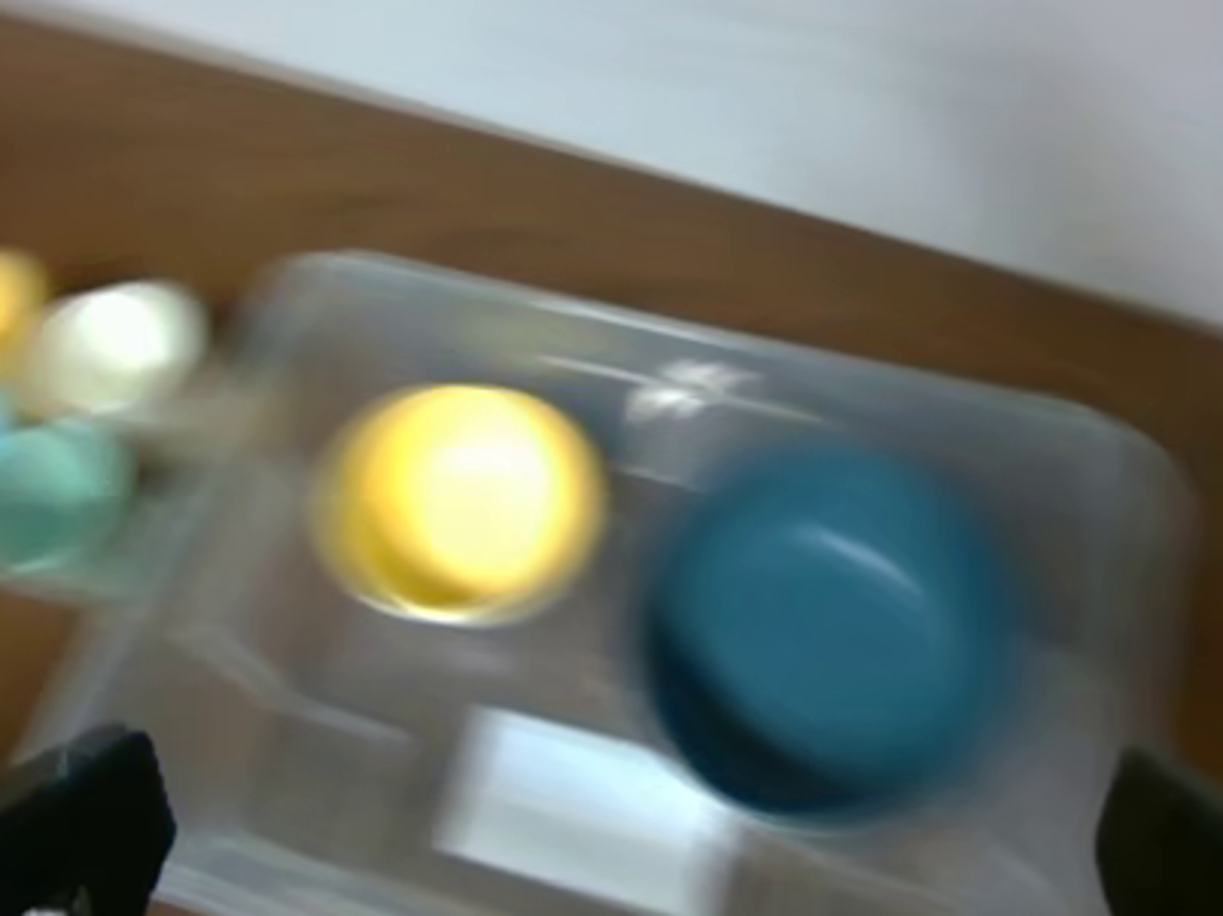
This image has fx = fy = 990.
Question: I need the width of the blue bowl at 832,610. Measure in centimeters. A rough figure will do.
Answer: 15 cm.

Question: Could you estimate how far the blue bowl at 832,610 is from the camera? Measure in centimeters. A rough figure will do.
Answer: 46 cm.

Question: How far away from the viewer does the container at 454,826 sit? Measure in centimeters. A rough figure will do.
Answer: 48 cm.

